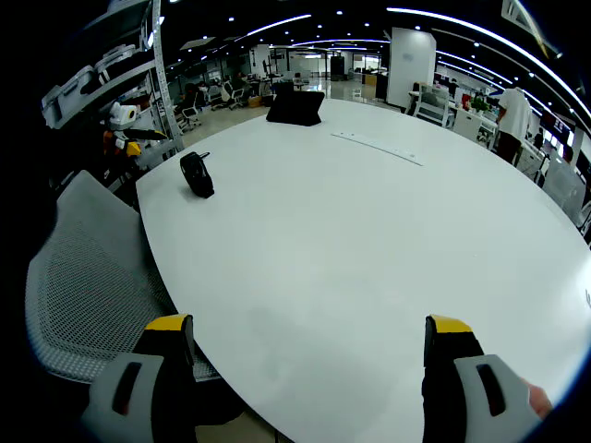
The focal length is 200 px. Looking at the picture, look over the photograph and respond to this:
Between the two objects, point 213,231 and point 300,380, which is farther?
point 213,231

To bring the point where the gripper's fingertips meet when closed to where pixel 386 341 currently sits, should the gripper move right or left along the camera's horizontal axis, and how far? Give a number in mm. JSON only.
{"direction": "right", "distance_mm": 90}

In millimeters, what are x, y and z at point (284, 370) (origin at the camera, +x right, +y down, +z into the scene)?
(-19, 152, 165)

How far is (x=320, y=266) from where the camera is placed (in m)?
0.26

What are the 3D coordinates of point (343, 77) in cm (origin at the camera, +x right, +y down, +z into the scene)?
(132.3, -480.8, 491.3)

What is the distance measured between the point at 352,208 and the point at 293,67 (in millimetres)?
6408

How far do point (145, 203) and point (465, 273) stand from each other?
71.3 cm

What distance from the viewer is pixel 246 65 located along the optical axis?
428.7cm

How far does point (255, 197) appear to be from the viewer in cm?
36.4

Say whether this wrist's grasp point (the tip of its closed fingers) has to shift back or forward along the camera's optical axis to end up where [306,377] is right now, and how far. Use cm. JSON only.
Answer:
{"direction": "forward", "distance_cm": 3.4}

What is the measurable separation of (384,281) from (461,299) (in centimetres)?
12.8

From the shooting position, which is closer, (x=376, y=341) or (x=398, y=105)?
(x=376, y=341)

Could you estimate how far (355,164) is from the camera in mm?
436

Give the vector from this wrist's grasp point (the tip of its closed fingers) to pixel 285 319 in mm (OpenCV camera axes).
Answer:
(-24, 46, 82)

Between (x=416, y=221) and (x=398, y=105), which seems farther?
(x=398, y=105)

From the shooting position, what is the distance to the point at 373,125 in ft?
2.14

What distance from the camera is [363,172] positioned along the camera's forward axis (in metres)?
0.41

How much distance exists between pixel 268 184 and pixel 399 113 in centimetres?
93.1

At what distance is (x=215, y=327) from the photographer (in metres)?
0.20

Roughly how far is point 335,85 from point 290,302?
6.31 metres

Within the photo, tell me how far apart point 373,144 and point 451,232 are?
13.94 inches

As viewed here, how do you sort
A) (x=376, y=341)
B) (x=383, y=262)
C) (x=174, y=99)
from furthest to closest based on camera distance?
(x=174, y=99) → (x=383, y=262) → (x=376, y=341)

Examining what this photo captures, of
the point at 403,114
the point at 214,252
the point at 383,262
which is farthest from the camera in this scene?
the point at 403,114

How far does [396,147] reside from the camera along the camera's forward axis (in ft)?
1.69

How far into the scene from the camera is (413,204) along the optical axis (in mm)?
332

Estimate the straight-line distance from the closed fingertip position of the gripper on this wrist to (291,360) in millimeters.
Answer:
96

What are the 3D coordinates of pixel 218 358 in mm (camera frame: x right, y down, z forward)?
(-97, 151, 171)
